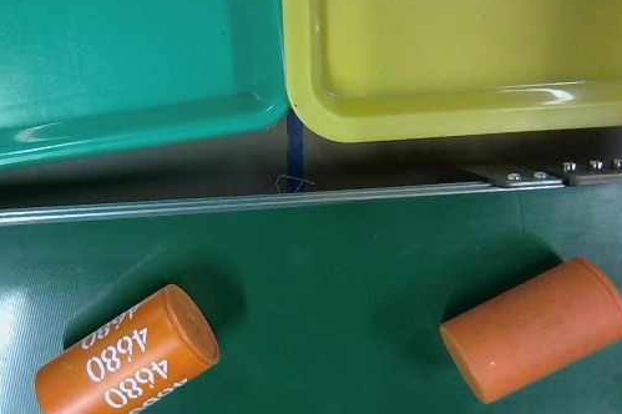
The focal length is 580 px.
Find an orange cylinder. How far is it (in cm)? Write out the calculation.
Position in the image: (155, 346)
Edge pixels: (100, 327), (149, 405)
Size in the image = √((149 - 100)² + (405 - 327)²) = 92 px
True size ≈ 4.5 cm
Distance = focal length · true size / size in the image = 580 · 4.5 / 92 = 28.4 cm
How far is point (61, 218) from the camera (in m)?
0.287
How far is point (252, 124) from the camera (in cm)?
32.5
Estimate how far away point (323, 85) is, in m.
0.340
